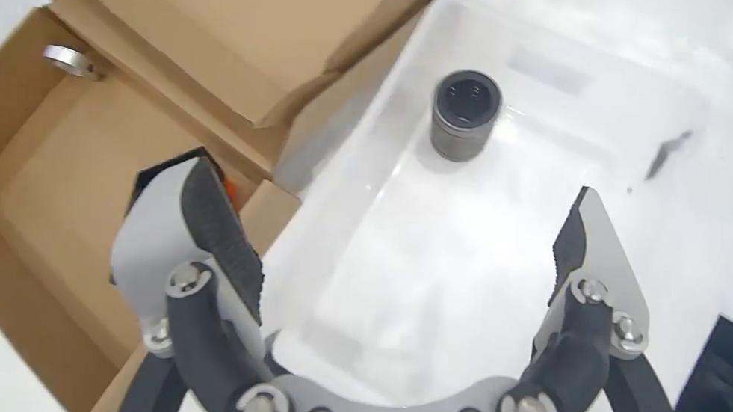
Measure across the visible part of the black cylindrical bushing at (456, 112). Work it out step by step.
Actual size: about 4.8 cm
Opposite edges: (432, 103), (493, 127)
Size in pixels = sqrt((493 - 432)^2 + (127 - 103)^2) = 66 px
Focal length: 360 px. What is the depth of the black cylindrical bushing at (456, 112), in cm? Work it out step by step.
Depth = focal length * actual size / size in pixels = 360 * 4.8 / 66 = 26.2 cm
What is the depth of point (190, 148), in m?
0.334
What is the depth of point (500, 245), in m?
0.297
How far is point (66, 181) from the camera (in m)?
0.333
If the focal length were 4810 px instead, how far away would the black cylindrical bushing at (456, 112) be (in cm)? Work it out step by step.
Depth = focal length * actual size / size in pixels = 4810 * 4.8 / 66 = 349.8 cm
